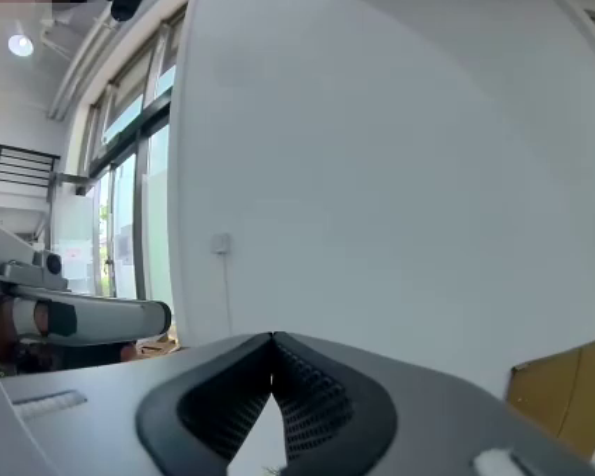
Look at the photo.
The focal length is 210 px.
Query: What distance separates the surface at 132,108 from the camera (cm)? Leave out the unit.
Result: 198.6
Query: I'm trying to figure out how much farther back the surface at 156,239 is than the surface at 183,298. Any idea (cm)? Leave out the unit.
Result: 63.9
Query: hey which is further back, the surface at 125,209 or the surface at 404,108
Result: surface at 125,209
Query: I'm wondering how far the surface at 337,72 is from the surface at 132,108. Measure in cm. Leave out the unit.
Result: 277.9
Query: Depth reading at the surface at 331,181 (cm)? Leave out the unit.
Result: 73.0
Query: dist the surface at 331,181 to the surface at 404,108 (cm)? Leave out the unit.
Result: 36.7
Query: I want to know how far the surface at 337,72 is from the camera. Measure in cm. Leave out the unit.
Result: 71.7
